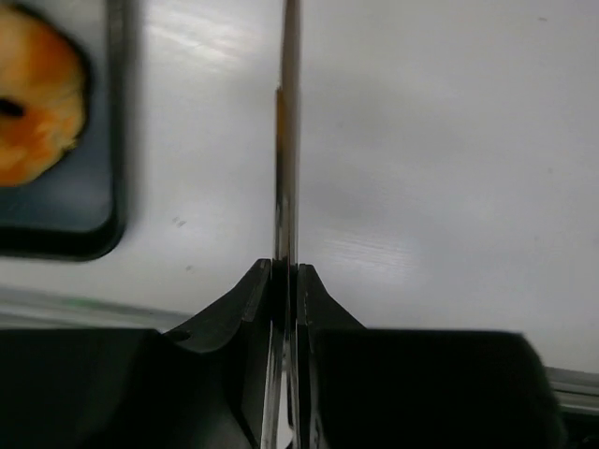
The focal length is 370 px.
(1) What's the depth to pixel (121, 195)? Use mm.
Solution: 262 millimetres from the camera.
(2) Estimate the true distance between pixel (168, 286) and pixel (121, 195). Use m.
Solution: Somewhere around 0.084 metres.
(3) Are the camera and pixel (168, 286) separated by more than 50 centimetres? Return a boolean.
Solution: false
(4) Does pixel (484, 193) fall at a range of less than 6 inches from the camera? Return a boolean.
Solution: false
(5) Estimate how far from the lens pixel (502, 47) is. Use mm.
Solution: I'd estimate 258 millimetres.
